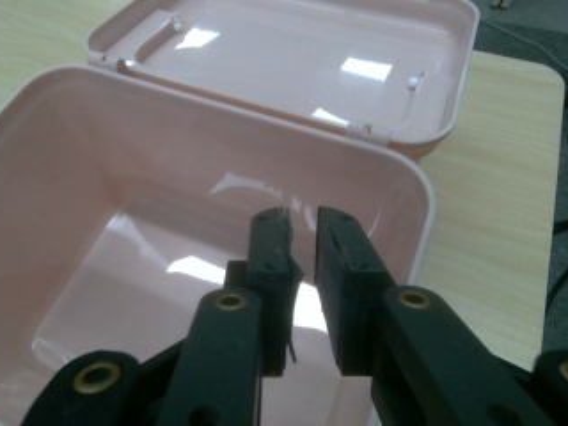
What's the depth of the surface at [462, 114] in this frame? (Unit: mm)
349 mm
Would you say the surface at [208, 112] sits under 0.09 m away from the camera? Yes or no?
no
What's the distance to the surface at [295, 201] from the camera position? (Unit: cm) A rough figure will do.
23 cm
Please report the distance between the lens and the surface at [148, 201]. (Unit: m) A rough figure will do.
0.31 m
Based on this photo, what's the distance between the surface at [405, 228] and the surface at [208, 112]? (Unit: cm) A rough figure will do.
11 cm
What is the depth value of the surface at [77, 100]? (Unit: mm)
222 mm
